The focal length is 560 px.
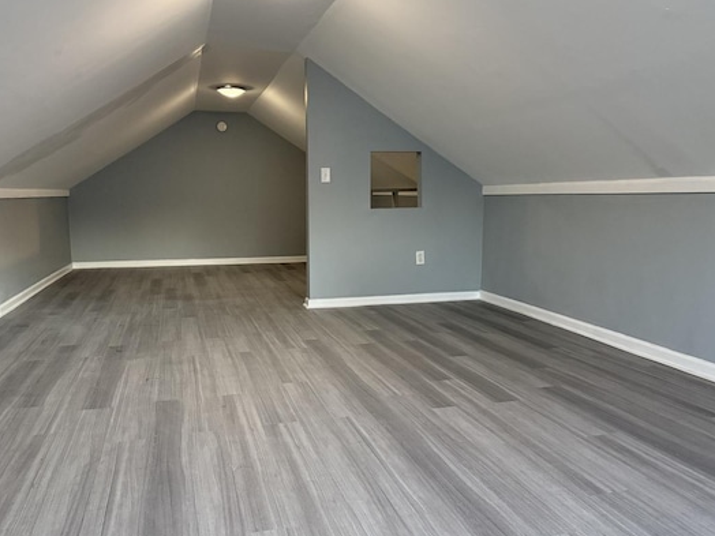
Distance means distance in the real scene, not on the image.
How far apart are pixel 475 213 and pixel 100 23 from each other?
334 cm

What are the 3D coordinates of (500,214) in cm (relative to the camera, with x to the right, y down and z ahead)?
(118, -44, 468)

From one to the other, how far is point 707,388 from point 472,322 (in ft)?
5.31

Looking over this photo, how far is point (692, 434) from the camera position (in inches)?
87.7

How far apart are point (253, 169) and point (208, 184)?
617 millimetres

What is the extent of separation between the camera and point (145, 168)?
7.01 m

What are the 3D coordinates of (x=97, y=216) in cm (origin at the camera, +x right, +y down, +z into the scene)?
(-324, -65, 689)

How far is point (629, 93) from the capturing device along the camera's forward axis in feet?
8.29

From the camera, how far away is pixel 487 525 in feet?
5.32

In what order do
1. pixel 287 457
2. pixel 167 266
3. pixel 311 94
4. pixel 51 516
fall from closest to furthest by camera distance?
pixel 51 516
pixel 287 457
pixel 311 94
pixel 167 266

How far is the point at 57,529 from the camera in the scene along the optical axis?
1563 mm

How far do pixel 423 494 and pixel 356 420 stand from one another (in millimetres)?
598

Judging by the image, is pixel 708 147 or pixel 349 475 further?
pixel 708 147

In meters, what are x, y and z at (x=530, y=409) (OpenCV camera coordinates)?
(0.75, 0.62, 2.47)

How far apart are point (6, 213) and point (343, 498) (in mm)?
4043

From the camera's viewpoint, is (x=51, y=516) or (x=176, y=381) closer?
(x=51, y=516)

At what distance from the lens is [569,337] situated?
145 inches

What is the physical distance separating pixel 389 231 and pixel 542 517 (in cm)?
325

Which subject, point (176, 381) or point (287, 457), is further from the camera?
point (176, 381)

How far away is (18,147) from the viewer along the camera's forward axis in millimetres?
3426

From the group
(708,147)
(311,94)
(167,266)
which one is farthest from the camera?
(167,266)

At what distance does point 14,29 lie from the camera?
1.93 meters

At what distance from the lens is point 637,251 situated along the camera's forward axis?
3.29 meters
